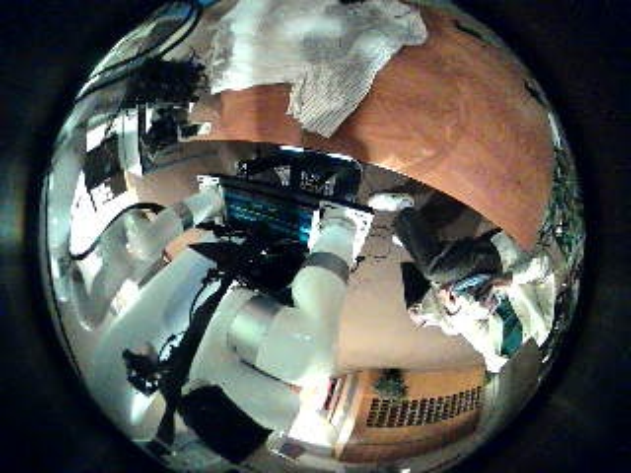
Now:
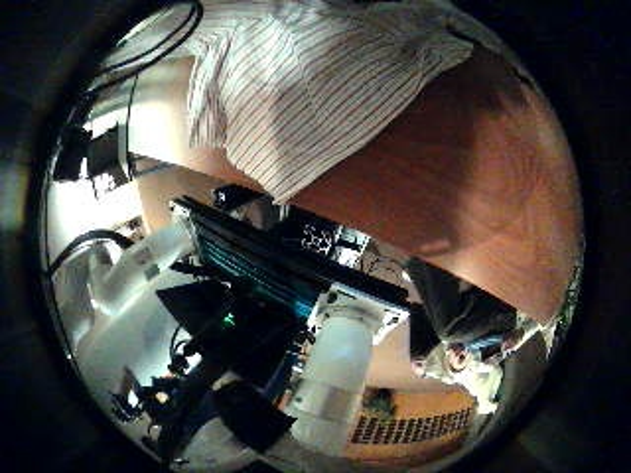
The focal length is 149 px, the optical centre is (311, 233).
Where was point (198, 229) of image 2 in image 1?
[224, 191]
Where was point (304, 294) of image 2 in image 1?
[304, 219]
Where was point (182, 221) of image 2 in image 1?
[211, 188]
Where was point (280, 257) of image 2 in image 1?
[288, 192]
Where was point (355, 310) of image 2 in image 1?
[338, 218]
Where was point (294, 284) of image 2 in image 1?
[297, 212]
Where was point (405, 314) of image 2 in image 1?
[370, 217]
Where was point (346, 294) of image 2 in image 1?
[330, 206]
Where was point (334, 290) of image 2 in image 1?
[322, 205]
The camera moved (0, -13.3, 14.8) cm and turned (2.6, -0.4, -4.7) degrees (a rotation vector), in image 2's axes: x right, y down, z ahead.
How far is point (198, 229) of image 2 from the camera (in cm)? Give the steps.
Same point in image 1: (224, 191)
Lens distortion: too large to triangulate
Depth by eye ≈ 30.8 cm
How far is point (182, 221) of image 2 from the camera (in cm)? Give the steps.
Same point in image 1: (211, 188)
Lens distortion: too large to triangulate
Depth by eye ≈ 30.7 cm
